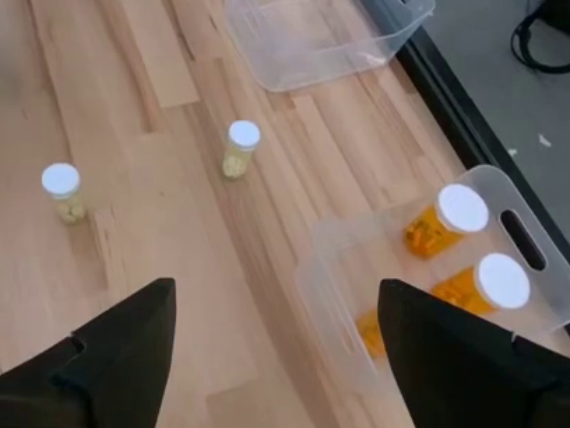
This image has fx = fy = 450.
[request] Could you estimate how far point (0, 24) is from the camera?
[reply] About 439 mm.
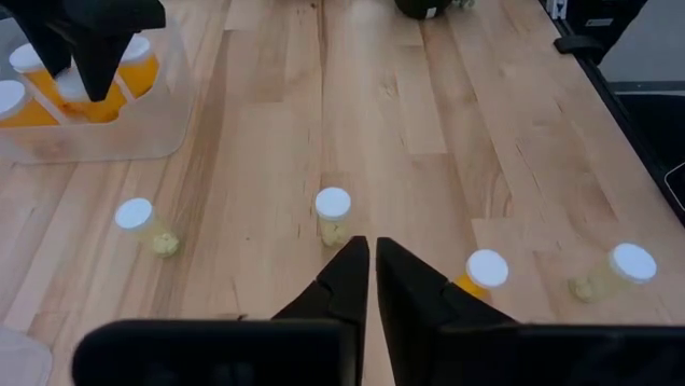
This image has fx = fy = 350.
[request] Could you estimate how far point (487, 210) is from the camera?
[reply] About 330 mm.
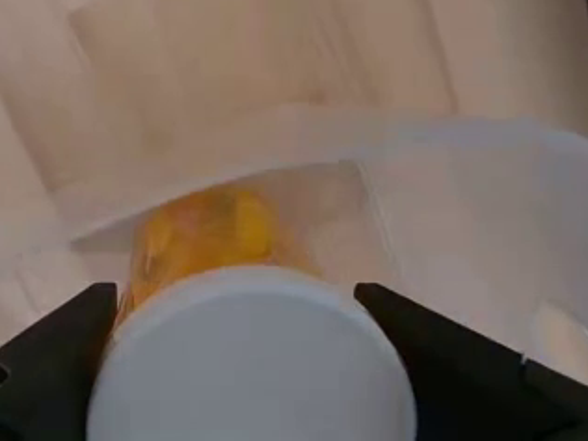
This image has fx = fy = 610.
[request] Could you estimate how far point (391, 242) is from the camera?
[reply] About 160 mm.
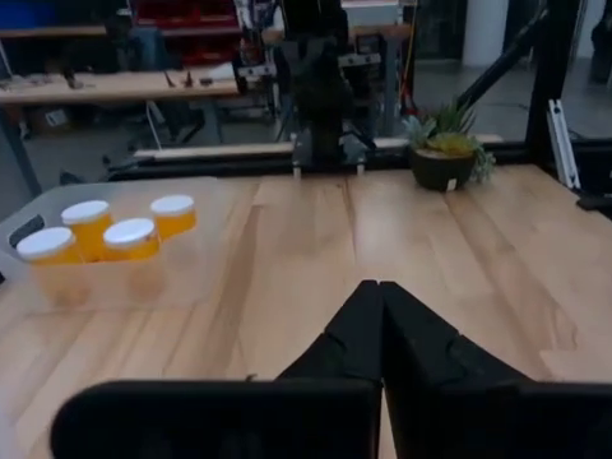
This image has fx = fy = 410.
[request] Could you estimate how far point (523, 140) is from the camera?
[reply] About 704 mm.
